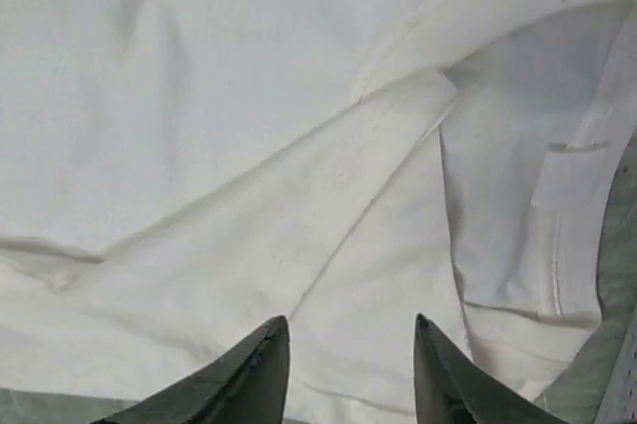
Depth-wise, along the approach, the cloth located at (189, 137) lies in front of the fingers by 113 mm.
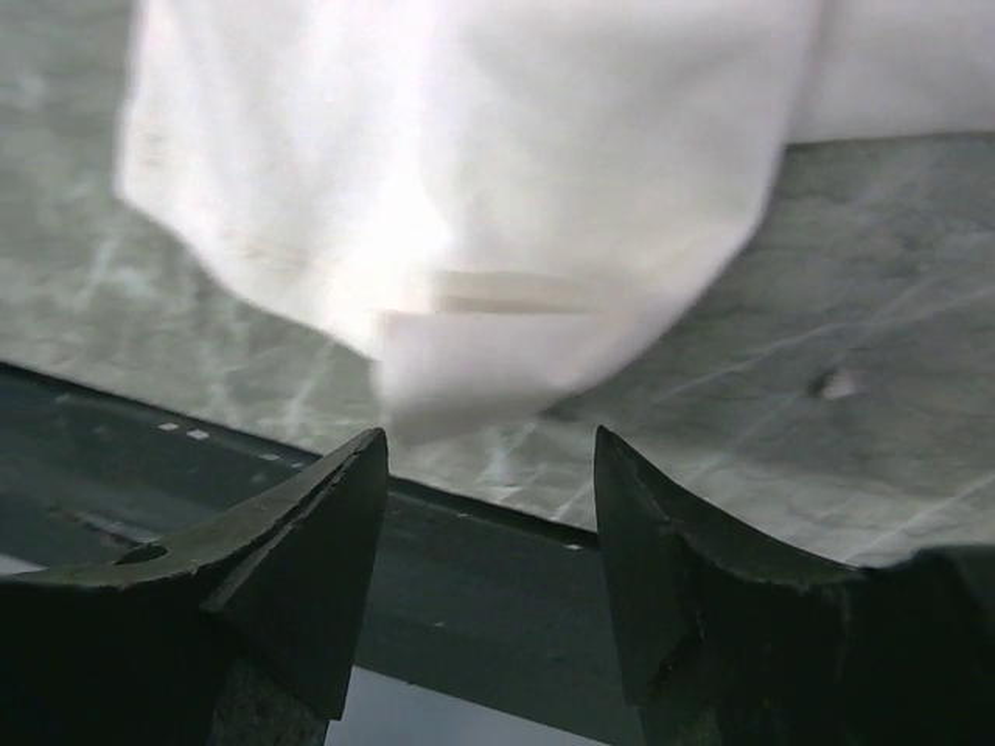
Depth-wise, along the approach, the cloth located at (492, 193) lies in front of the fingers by 36 mm.
